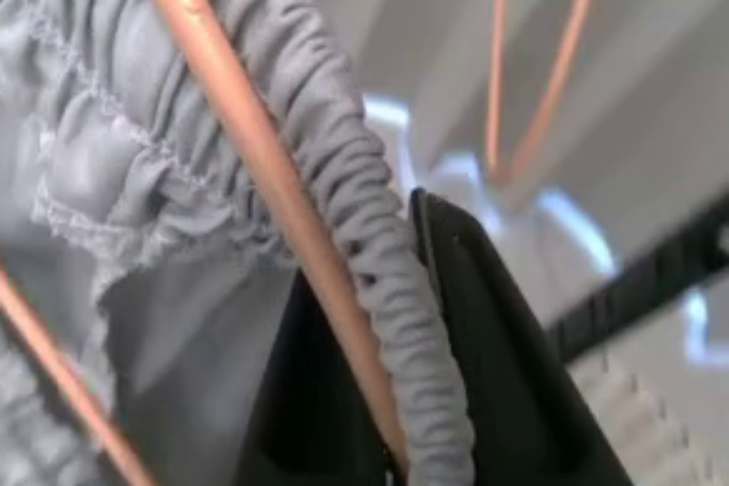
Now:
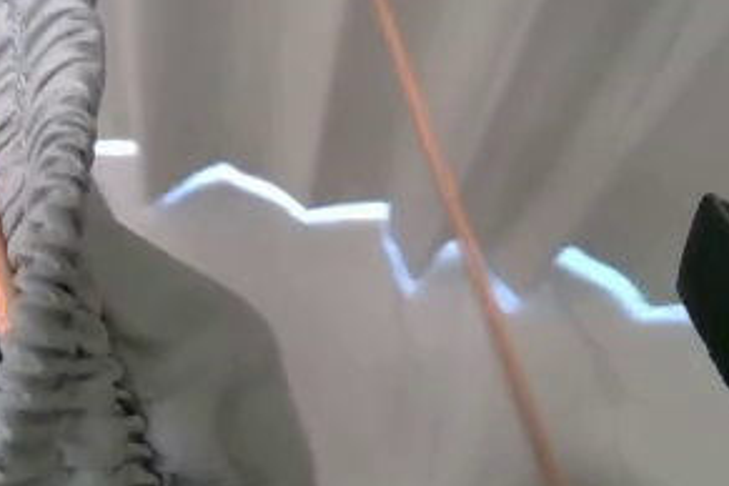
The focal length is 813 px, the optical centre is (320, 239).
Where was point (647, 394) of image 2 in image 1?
hidden
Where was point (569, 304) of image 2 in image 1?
[545, 243]
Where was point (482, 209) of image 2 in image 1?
[491, 127]
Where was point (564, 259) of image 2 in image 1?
[549, 202]
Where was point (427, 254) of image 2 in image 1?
[429, 161]
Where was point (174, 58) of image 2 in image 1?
out of view
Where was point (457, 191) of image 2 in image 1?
[475, 98]
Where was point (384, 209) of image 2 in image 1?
[406, 112]
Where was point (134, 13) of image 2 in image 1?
out of view
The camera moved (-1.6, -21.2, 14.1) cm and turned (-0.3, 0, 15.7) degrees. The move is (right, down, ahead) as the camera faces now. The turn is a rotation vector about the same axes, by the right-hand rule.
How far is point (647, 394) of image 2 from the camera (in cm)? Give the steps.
In image 1: hidden, so can't triangulate
Depth ~ 122.3 cm
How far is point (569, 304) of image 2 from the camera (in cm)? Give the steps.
In image 1: (545, 243)
Lens distortion: small
Corrected for the turn = (545, 243) rotated by (0.3, 0, -15.7) degrees = (537, 178)
Disparity in y = 178 - 304 = -126 px
Pixels from centre = 178 - 239 = -61 px
Depth = (focal length * move down - pixels from centre * move ahead) / disparity = (813 * (-21.2) - (-61) * 14.1) / (-126) = (-17235.6 - (-860.1)) / (-126) = -16375.5 / (-126) = 130.0 cm
